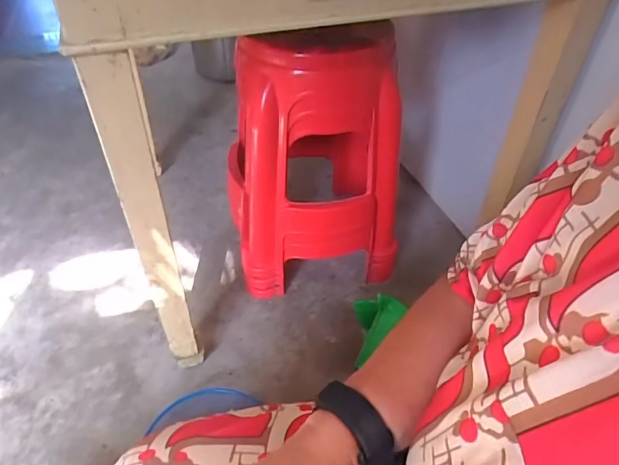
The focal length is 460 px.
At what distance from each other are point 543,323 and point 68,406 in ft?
3.188

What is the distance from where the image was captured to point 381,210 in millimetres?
1087

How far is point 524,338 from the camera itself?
21.8 cm

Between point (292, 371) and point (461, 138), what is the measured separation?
0.883 meters

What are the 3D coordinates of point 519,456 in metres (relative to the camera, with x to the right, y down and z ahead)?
(0.088, 0.093, 0.194)

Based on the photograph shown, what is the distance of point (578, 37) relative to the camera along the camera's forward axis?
786 mm

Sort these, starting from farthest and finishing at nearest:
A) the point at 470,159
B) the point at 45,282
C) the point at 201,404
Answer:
the point at 470,159 > the point at 45,282 > the point at 201,404

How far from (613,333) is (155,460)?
1.098 feet

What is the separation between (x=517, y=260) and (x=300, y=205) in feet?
2.409

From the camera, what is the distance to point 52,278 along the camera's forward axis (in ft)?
3.910

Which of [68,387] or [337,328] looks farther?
[337,328]

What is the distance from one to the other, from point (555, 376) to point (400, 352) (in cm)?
14.9

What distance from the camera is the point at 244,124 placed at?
3.628ft

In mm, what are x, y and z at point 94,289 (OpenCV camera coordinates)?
(-543, 144, 1174)

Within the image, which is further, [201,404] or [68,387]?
[68,387]

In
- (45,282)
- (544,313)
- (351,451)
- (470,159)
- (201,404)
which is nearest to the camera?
(544,313)

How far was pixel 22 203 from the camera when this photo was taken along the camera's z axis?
147.0cm

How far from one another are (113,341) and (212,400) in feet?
1.093

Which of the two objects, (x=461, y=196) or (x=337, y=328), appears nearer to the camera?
(x=337, y=328)

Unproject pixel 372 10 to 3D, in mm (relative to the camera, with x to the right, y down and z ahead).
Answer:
(86, -305, 638)

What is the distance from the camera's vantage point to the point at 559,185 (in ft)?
0.829

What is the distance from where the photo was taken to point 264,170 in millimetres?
1049

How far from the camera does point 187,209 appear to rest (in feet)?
4.840
